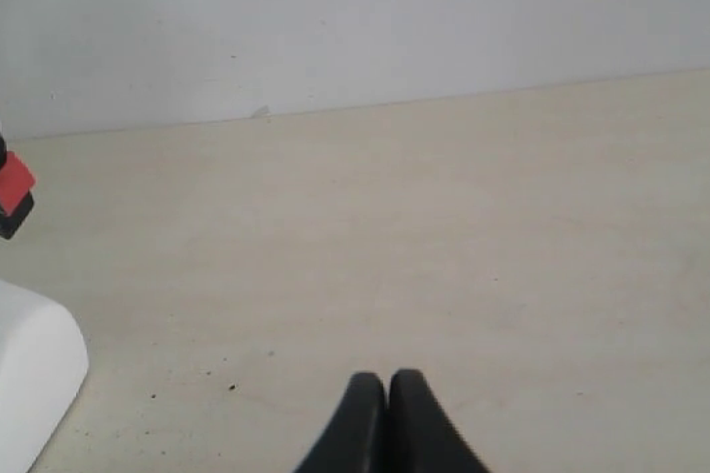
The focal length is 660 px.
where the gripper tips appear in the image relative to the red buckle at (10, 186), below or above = below
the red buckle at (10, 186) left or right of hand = left
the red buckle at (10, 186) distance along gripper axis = 210 mm
